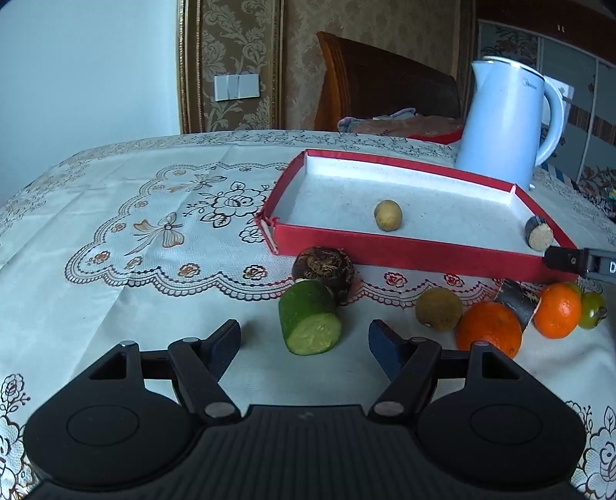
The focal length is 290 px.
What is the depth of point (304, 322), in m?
0.14
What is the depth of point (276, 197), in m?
0.26
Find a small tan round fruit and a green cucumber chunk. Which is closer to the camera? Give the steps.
Small tan round fruit: pixel (388, 214), depth ~ 25.1 cm
Green cucumber chunk: pixel (311, 325), depth ~ 14.6 cm
Compare the depths: 14.6 < 25.1
Closer: green cucumber chunk
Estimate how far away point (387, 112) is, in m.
1.35
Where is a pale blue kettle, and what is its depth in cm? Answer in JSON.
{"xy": [499, 143], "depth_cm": 36.0}
